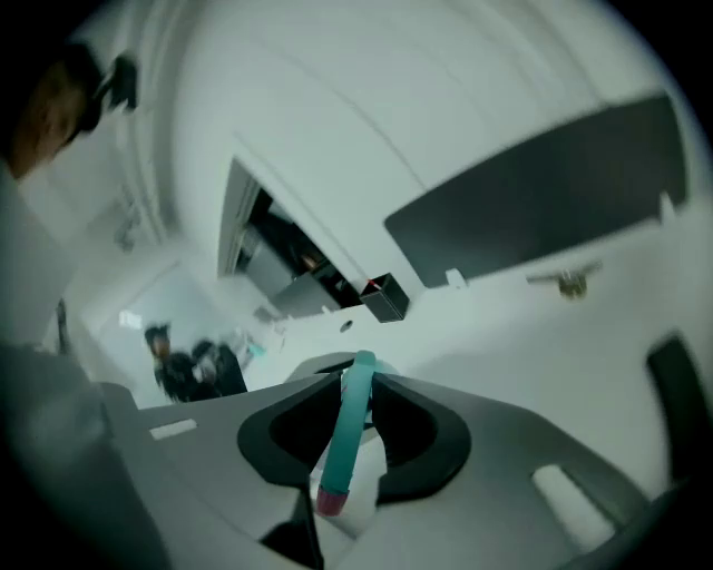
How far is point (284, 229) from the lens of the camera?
1490 millimetres

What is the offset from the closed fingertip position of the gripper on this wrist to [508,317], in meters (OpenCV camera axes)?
(0.294, 0.005, 0.145)

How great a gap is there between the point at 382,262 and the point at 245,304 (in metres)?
2.424

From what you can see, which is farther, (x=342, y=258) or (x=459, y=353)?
(x=342, y=258)

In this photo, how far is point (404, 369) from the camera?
1.091 ft

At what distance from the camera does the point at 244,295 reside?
233.7cm

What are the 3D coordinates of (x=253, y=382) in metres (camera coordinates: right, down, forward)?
(-0.569, 0.527, 0.769)

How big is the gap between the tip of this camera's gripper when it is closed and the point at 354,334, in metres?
0.467

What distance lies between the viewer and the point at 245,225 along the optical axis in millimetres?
1302

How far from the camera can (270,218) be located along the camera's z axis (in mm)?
1408

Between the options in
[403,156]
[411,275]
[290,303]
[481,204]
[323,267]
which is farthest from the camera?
[323,267]

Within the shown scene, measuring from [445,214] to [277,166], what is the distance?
2.463ft

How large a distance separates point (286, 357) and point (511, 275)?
91.7 centimetres

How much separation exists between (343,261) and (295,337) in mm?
512

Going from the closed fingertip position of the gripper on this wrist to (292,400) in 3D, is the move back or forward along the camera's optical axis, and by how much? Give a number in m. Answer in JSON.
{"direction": "back", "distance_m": 0.043}

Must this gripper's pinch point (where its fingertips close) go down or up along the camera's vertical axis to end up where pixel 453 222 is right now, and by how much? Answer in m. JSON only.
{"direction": "up", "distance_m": 0.188}

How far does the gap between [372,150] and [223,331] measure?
270.7 cm

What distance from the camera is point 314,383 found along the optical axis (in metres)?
0.085

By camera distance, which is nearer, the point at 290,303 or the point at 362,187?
the point at 362,187

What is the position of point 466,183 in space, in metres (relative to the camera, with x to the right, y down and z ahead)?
(0.201, -0.191, 0.247)

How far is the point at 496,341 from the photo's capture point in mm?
241

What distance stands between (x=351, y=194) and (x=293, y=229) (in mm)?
1126

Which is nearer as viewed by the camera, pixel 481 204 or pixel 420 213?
pixel 481 204

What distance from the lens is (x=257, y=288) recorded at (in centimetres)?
248.0

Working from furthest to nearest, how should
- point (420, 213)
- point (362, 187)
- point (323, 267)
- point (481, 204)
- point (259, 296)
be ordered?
point (259, 296) → point (323, 267) → point (362, 187) → point (420, 213) → point (481, 204)

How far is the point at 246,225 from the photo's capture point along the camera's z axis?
129.9 cm

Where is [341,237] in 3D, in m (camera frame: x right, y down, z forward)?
(-0.072, -0.233, 0.770)
